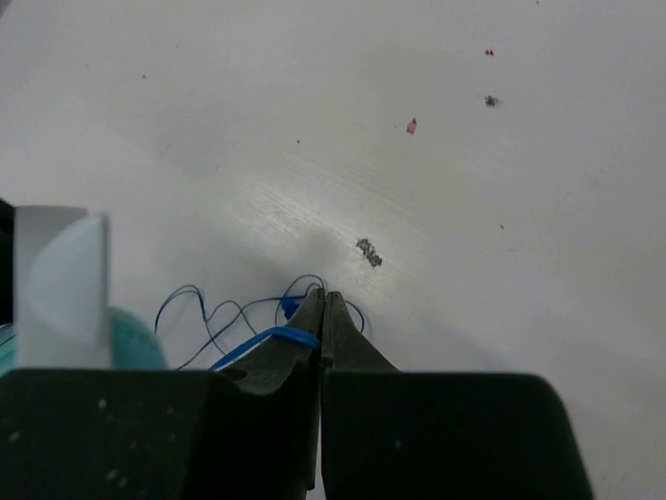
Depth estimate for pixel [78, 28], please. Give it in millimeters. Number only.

464

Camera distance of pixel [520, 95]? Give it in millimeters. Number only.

346

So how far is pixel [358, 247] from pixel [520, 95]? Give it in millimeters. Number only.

190

